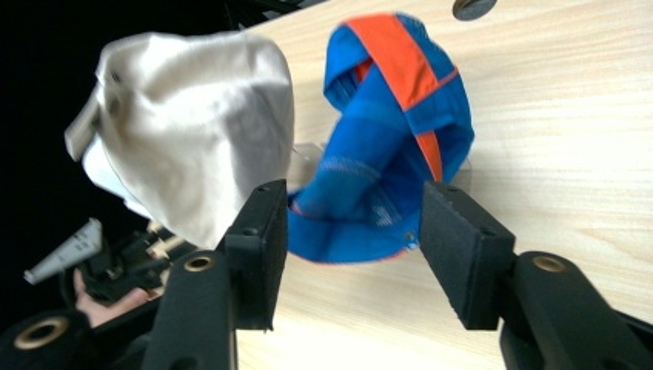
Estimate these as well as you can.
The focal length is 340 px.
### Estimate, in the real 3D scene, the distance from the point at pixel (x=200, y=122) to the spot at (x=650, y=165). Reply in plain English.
It's about 35 cm.

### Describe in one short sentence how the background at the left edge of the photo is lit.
The background at the left edge is very dark, almost black.

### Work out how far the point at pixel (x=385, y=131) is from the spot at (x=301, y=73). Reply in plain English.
Straight line: 35 cm.

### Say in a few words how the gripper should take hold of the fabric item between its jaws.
Pinch a fold gently

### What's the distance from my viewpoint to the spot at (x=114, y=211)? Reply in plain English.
Around 120 cm.

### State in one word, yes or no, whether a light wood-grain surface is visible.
Yes

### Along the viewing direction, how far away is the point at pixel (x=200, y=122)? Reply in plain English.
26 cm from the camera.

